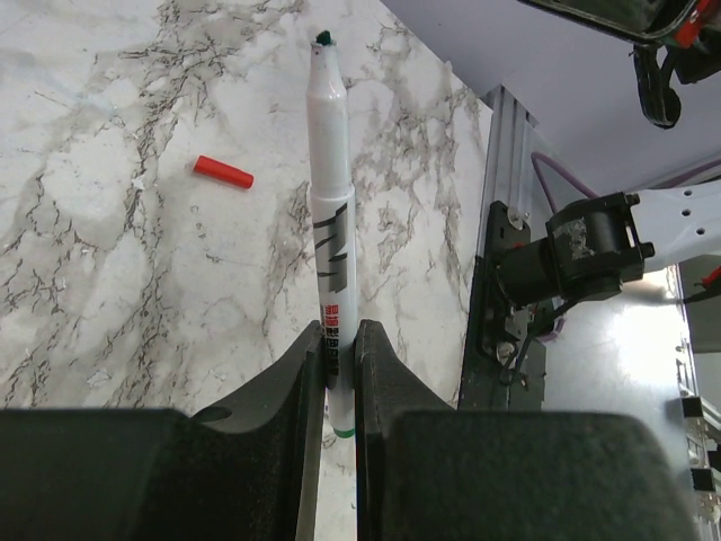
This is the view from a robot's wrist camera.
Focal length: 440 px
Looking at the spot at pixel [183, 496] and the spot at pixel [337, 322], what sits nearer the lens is the spot at pixel [183, 496].
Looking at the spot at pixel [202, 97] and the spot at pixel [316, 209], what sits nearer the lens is the spot at pixel [316, 209].
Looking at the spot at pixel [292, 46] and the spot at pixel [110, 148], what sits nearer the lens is the spot at pixel [110, 148].
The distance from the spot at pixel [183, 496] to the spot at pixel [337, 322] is 7.9 cm.
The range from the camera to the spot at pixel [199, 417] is 7.2 cm.
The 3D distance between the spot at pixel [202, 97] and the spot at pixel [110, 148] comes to 8.3 cm.
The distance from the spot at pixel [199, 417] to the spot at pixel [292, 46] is 40.6 cm.
